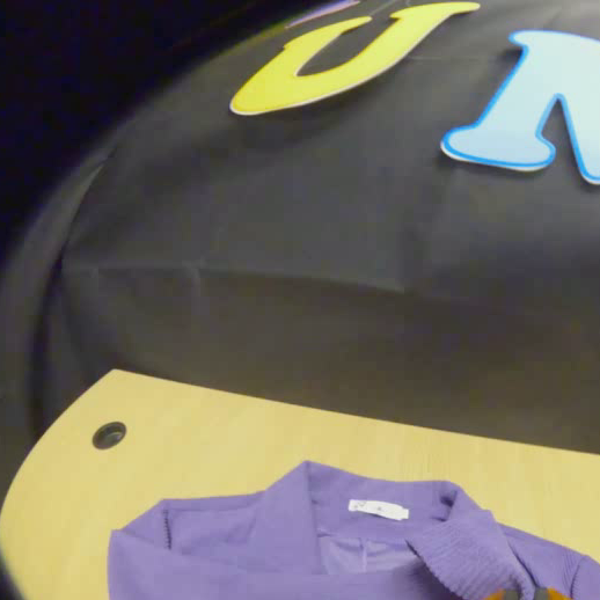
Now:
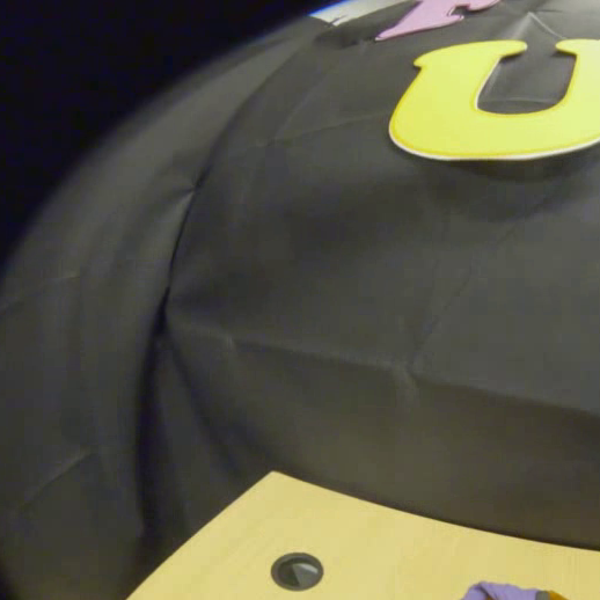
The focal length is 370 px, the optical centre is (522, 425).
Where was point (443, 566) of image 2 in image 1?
[213, 425]
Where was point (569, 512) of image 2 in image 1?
[316, 377]
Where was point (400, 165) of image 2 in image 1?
[226, 122]
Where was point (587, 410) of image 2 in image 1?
[318, 278]
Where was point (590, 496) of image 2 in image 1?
[329, 359]
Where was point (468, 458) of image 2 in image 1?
[238, 332]
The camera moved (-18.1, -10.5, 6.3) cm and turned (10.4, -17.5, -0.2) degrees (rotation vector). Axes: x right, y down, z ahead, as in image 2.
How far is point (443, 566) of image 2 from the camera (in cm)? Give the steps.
In image 1: (213, 425)
Lens distortion: too large to triangulate
Estimated depth ~ 37.3 cm
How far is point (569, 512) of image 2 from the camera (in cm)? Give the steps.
In image 1: (316, 377)
Lens distortion: too large to triangulate
Estimated depth ~ 42.6 cm
